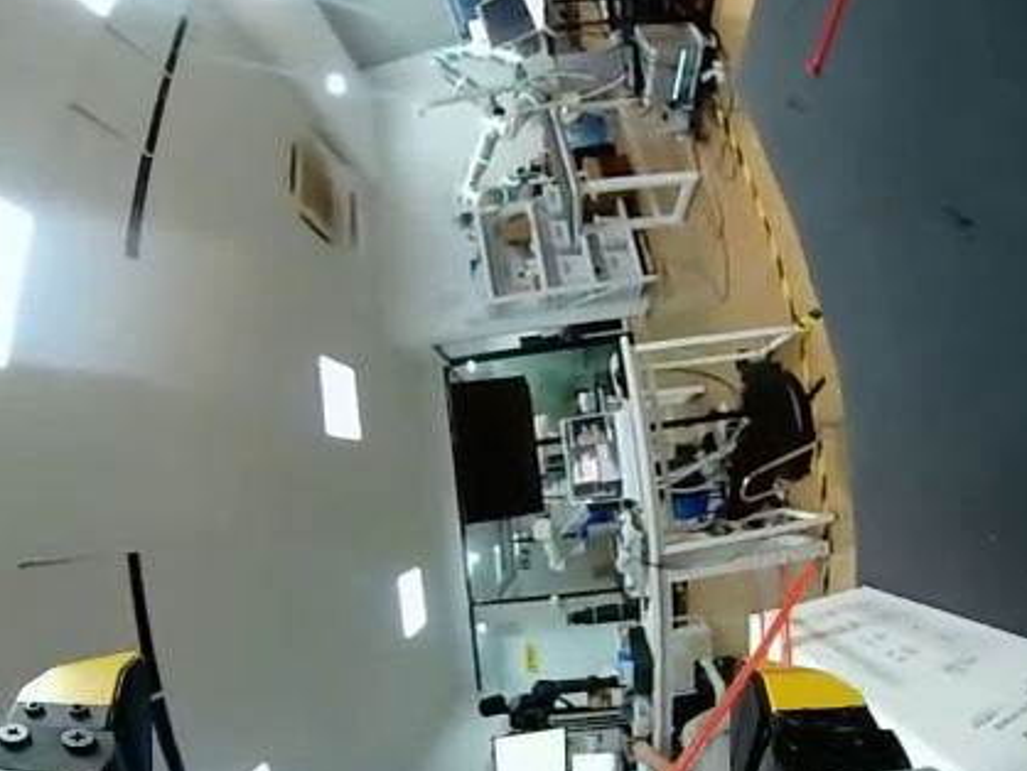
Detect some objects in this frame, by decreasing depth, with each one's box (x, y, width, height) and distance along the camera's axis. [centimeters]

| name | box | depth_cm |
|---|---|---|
| square ceiling light | [396, 567, 32, 71] | 482.7 |
| square ceiling light | [319, 356, 42, 86] | 385.4 |
| black monitor | [450, 378, 95, 147] | 222.7 |
| white metal workbench | [619, 324, 211, 430] | 165.9 |
| black office chair | [720, 361, 103, 160] | 112.2 |

